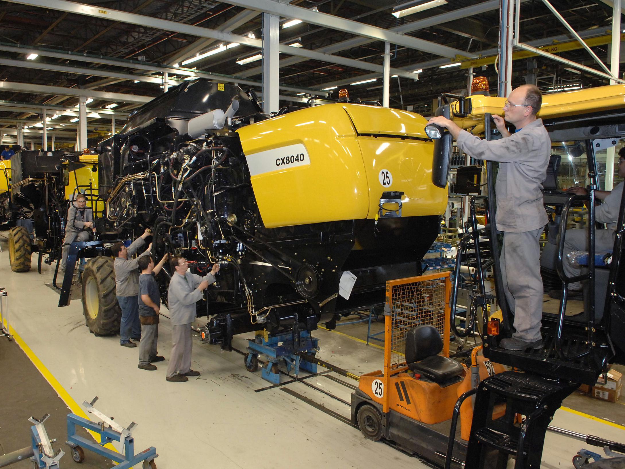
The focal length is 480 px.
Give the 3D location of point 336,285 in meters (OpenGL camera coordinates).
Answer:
(0.19, -0.41, -3.81)

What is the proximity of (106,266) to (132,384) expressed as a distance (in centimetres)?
207

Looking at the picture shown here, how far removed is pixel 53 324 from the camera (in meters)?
7.07

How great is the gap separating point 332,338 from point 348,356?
29.5 inches

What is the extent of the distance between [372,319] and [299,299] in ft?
10.2

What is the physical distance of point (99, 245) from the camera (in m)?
7.32

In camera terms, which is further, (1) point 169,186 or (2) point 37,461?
(1) point 169,186

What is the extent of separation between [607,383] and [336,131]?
12.8 feet

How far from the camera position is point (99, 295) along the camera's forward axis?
6331mm

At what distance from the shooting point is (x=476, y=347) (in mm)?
3924

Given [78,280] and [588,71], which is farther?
[78,280]

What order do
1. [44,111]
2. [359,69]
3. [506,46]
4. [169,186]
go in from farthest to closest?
[44,111] > [359,69] > [169,186] > [506,46]

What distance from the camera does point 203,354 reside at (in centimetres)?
604

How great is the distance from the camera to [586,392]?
510 cm

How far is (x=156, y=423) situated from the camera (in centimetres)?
422

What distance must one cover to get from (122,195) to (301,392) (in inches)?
137

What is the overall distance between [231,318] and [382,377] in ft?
5.78

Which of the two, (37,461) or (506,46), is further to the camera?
(506,46)

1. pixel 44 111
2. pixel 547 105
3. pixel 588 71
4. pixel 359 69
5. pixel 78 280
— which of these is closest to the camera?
pixel 547 105

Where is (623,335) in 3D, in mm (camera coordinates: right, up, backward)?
(1588, -514, -2470)

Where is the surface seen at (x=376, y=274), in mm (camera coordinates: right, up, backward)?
(543, -338, -4052)

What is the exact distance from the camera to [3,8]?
9.39 m

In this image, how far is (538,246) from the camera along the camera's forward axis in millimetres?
2670
